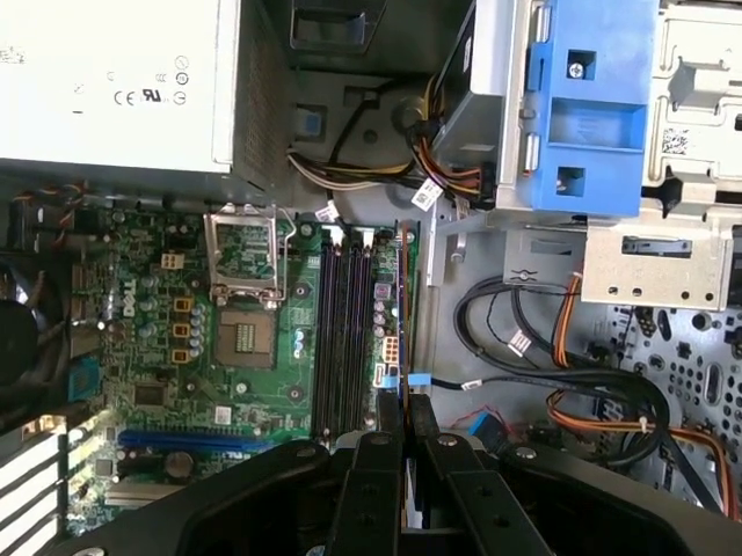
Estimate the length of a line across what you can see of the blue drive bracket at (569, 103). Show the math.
Physical size ≈ 4.5 cm
Opposite edges: (525, 99), (647, 110)
Size in the image = √((647 - 525)² + (110 - 99)²) = 122 px
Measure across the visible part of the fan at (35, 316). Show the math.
Physical size ≈ 9.1 cm
Opposite edges: (35, 254), (35, 417)
Size in the image = 417 - 254 = 163 px
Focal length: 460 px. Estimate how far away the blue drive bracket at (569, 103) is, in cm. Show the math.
Depth = focal length · physical size / size in the image = 460 · 4.5 / 122 = 17.0 cm
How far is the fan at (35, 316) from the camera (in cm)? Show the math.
Depth = focal length · physical size / size in the image = 460 · 9.1 / 163 = 25.7 cm
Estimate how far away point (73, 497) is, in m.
0.336
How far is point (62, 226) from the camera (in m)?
0.287
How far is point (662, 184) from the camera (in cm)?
18.4
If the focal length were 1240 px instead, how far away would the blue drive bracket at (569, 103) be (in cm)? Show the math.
Depth = focal length · physical size / size in the image = 1240 · 4.5 / 122 = 45.7 cm
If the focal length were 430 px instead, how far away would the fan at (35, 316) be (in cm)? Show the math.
Depth = focal length · physical size / size in the image = 430 · 9.1 / 163 = 24.0 cm
